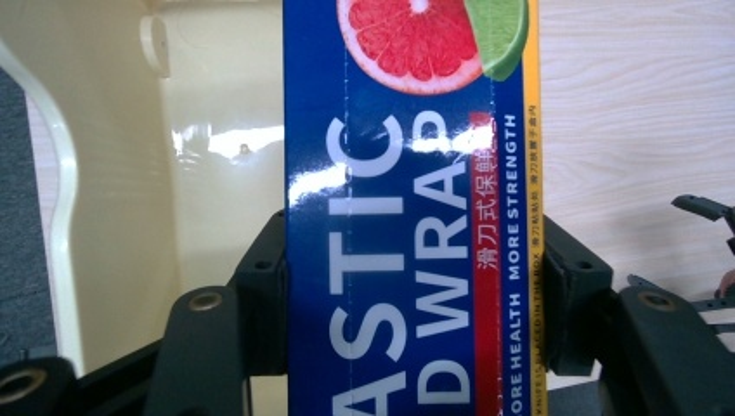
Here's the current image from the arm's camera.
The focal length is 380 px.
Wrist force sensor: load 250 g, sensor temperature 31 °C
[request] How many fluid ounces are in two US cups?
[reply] There are 16 US fluid ounces in two US cups.
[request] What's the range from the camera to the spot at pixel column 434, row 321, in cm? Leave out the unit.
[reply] 7.8
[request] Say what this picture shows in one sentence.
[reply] A black gripper holds a blue box of plastic wrap above a cream plastic tray and a pale wood-grain surface.
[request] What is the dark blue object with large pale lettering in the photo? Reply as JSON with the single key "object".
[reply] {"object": "box of plastic wrap"}
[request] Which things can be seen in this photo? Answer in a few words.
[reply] Plastic wrap box, cream tray, black gripper, pale wooden surface
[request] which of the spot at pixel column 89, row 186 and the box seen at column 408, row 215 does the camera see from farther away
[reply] spot at pixel column 89, row 186
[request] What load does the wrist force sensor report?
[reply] The wrist force sensor reports a load of 250 g.
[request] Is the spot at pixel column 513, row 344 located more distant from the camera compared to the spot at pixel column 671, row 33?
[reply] no
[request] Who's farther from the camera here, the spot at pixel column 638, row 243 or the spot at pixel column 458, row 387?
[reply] spot at pixel column 638, row 243
